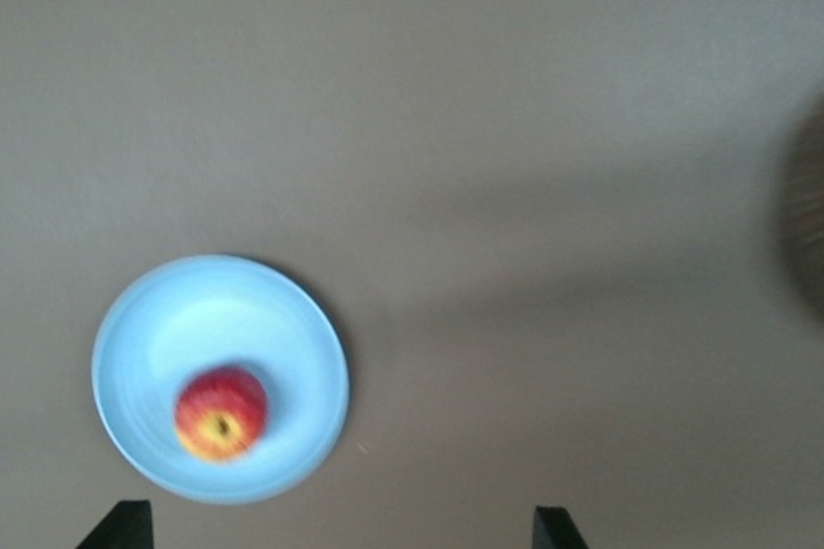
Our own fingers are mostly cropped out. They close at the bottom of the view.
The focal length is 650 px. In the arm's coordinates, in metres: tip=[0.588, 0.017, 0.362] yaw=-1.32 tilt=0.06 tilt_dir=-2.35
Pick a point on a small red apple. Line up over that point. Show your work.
Small red apple: pixel (222, 410)
Where the gripper would land: (359, 314)
Gap right in the picture ≈ -0.101 m
Gap up in the picture ≈ -0.059 m
Picture right, in the arm's axes = (cos(yaw), sin(yaw)) = (cos(-1.32), sin(-1.32)) = (0.248, -0.969)
Picture up, in the arm's axes = (-sin(yaw), cos(yaw)) = (0.969, 0.248)
Move = gap right * picture right + gap up * picture up = -0.101 * (0.248, -0.969) + (-0.059) * (0.969, 0.248) = (-0.082, 0.083) m
New position = tip + move = (0.588, 0.017) + (-0.082, 0.083) = (0.506, 0.100) m
Distance to move = sqrt((-0.082)^2 + 0.083^2) = 0.117 m
Lined up to begin with (within 0.02 m)? 0.117 >= 0.02, so no
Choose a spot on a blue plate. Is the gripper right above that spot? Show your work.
Blue plate: pixel (197, 316)
Where the gripper would land: (359, 314)
Gap right in the picture ≈ -0.131 m
Gap up in the picture ≈ 0.001 m
Picture right, in the arm's axes = (cos(yaw), sin(yaw)) = (cos(-1.32), sin(-1.32)) = (0.248, -0.969)
Picture up, in the arm's axes = (-sin(yaw), cos(yaw)) = (0.969, 0.248)
Move = gap right * picture right + gap up * picture up = -0.131 * (0.248, -0.969) + 0.001 * (0.969, 0.248) = (-0.032, 0.127) m
New position = tip + move = (0.588, 0.017) + (-0.032, 0.127) = (0.556, 0.144) m
Distance to move = sqrt((-0.032)^2 + 0.127^2) = 0.131 m
Lined up (within 0.02 m)? 0.131 >= 0.02, so no
